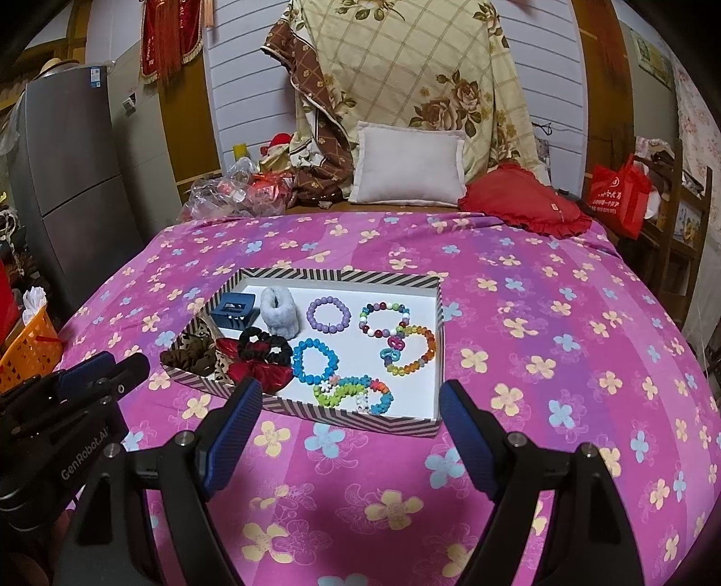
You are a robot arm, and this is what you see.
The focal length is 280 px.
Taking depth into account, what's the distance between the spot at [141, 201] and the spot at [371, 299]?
About 180.3 cm.
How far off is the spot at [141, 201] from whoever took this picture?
About 133.2 cm.
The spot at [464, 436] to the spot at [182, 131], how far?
About 161.8 cm.
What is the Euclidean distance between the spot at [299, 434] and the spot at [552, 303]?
About 41.5 cm.
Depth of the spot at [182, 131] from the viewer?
About 102.1 cm.
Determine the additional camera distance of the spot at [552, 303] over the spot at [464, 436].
About 27.5 cm.
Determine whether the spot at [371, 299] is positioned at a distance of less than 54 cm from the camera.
Yes.
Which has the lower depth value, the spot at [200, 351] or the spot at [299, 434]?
The spot at [299, 434].
